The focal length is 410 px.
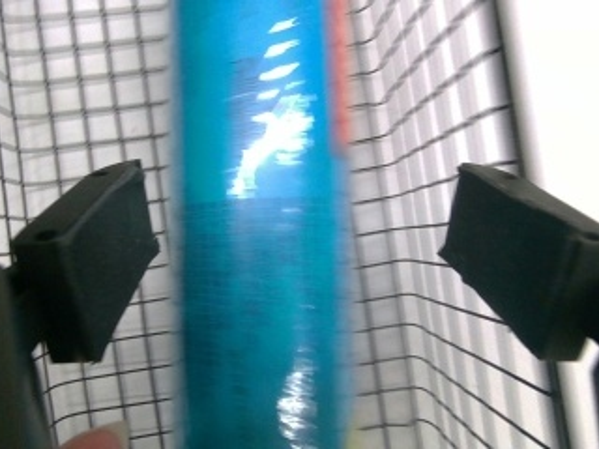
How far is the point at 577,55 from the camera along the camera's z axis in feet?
0.66

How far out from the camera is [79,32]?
21.7 cm

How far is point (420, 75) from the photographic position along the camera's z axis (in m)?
0.21

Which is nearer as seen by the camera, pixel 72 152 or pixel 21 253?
pixel 21 253

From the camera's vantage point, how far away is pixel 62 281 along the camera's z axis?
69 millimetres

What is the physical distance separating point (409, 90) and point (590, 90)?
8.4cm

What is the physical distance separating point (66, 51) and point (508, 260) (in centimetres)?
23.8

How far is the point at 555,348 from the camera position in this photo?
0.08 meters

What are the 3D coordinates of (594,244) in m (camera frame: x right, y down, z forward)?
(0.051, 0.003, 0.074)

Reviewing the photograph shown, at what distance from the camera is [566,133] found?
0.698 ft

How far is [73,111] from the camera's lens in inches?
8.48

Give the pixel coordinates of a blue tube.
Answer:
(261,232)

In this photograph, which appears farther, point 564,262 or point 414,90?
point 414,90

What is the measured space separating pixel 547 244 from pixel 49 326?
0.312ft

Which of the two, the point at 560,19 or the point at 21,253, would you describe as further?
the point at 560,19

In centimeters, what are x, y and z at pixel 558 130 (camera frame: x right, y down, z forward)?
(13.2, -4.8, 21.4)

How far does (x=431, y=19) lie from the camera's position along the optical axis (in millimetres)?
201

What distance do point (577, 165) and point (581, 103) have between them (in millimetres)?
31
